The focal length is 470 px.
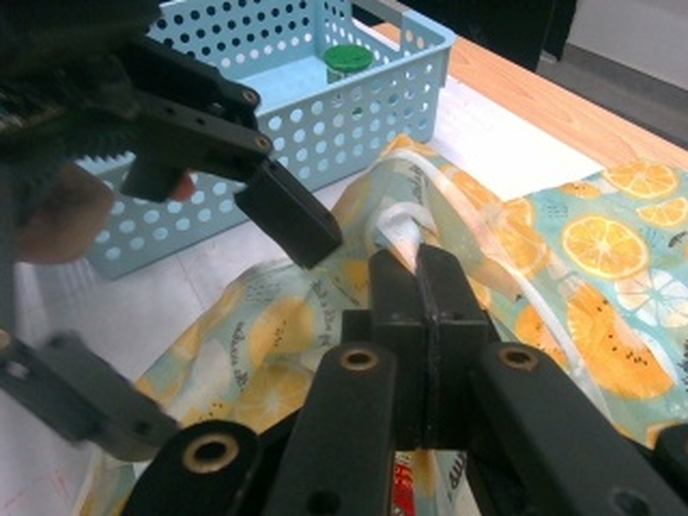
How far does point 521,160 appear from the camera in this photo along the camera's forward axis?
1.176ft

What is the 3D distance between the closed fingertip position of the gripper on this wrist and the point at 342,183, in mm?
248

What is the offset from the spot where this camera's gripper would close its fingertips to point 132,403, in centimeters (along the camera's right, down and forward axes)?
(-6.4, 2.8, 0.0)

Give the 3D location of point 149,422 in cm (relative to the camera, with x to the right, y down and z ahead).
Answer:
(-4.5, 3.8, 11.1)

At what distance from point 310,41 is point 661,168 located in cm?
34.4

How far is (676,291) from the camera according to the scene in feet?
0.850

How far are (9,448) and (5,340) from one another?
0.186 meters

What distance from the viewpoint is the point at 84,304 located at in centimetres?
29.9

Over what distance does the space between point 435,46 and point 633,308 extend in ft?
0.727

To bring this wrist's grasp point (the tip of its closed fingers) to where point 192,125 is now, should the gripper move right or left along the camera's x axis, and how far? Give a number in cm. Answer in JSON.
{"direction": "left", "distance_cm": 6.4}

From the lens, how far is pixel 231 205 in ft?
1.032

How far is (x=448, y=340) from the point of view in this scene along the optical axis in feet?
0.259

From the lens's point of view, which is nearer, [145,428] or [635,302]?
[145,428]

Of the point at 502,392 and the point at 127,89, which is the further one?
the point at 127,89

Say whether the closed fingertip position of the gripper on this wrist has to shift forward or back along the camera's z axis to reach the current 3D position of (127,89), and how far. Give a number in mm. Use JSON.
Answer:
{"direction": "forward", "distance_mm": 35}

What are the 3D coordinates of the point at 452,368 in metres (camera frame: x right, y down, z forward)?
(0.019, 0.019, 0.079)

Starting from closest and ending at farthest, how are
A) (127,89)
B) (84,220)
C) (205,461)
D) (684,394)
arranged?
(205,461) → (127,89) → (84,220) → (684,394)

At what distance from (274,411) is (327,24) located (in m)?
0.387

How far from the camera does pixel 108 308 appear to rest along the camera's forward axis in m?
0.295

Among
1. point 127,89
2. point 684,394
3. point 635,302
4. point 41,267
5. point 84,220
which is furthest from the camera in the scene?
point 41,267

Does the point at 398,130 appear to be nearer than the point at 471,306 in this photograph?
No

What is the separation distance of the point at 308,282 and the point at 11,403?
0.600 ft

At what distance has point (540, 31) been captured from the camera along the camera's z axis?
1.224 metres

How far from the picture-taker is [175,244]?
31.3 cm

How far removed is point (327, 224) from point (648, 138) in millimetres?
366

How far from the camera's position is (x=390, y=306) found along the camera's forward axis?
0.285ft

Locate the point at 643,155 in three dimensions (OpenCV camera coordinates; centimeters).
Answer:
(25.4, -8.7, 38.1)
